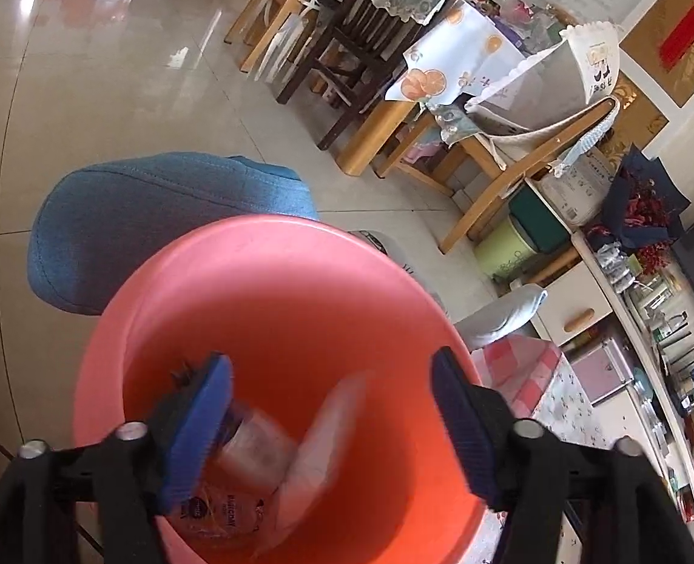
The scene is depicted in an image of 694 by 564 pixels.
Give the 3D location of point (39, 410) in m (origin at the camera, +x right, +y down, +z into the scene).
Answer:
(-0.528, 0.235, 0.452)

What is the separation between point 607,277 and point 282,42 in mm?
1703

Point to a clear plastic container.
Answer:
[240, 466]

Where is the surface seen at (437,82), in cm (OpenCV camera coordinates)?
(29.8, -63.3, 104.6)

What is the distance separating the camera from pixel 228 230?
179mm

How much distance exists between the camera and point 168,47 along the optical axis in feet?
4.20

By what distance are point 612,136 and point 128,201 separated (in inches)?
71.84

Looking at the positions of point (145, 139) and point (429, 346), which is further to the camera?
point (145, 139)

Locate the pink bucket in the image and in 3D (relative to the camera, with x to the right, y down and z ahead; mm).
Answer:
[276,302], at (-45, 13, 239)

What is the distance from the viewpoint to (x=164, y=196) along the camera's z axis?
218 mm

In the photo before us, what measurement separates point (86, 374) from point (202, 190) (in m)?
0.17

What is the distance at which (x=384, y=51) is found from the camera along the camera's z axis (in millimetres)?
1105

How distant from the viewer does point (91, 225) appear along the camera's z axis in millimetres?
188

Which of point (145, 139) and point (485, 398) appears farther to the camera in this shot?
point (145, 139)

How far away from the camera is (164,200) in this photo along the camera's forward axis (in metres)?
0.22

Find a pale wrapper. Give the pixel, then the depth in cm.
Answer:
(325, 447), 21.4 cm

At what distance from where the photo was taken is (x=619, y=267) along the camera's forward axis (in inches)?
45.29

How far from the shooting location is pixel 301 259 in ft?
0.74

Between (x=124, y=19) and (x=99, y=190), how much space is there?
1.85 metres

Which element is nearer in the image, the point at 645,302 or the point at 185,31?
the point at 645,302
